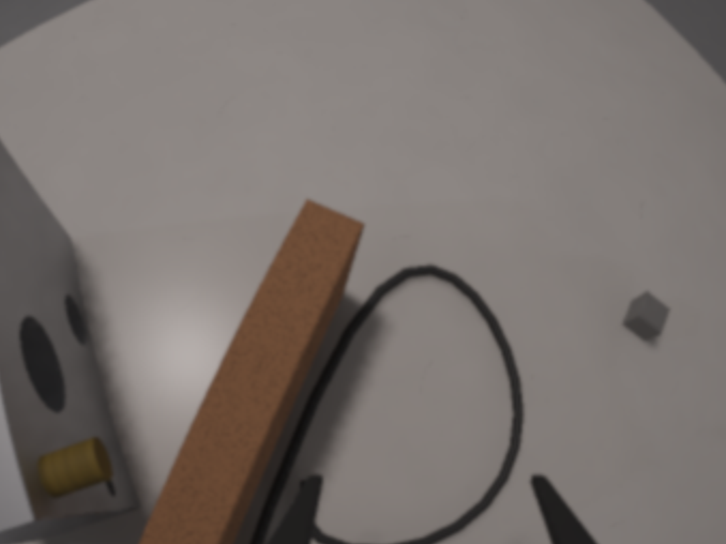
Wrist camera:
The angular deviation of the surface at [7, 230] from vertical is 0 deg.
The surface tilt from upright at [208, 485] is 90 deg.
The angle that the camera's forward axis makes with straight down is 24 deg.
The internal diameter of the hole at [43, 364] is 38mm.
